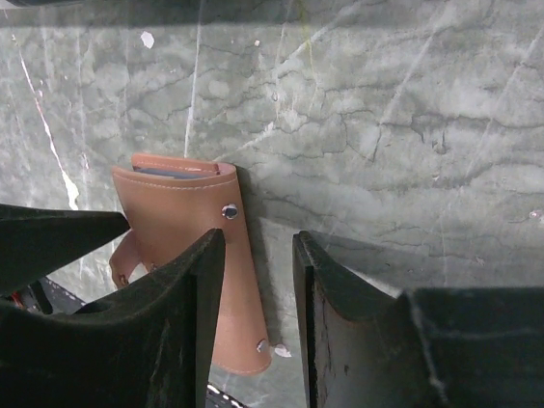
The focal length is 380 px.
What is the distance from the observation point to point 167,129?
0.170 meters

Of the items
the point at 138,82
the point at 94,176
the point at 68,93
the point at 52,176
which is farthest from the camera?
the point at 52,176

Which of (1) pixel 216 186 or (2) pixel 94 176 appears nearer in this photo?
(1) pixel 216 186

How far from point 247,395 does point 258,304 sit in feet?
0.310

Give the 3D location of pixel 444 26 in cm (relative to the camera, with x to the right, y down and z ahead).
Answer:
(4.3, -4.4, 9.2)

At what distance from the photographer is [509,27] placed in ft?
0.277

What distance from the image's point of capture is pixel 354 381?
0.189ft

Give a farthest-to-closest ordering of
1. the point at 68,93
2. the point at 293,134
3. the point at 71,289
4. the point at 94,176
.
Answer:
the point at 71,289 → the point at 94,176 → the point at 68,93 → the point at 293,134

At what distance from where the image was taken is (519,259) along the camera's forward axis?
0.107m

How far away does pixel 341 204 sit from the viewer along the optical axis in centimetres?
13.4

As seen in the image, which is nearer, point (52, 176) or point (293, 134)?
point (293, 134)

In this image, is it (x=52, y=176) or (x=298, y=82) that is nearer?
(x=298, y=82)

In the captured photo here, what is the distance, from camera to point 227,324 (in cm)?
17.7

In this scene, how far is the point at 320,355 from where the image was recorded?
84mm

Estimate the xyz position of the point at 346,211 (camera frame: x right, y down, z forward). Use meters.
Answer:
(0.026, 0.003, 0.134)

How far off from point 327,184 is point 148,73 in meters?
0.092

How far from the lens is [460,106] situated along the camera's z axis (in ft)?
0.320

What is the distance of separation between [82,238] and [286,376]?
130 millimetres

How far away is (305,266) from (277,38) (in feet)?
0.236

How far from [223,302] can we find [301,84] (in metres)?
0.102

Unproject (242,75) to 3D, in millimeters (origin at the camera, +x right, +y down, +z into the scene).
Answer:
(-10, -46, 133)

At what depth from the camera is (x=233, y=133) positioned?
5.82 inches

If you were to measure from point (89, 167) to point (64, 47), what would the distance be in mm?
70
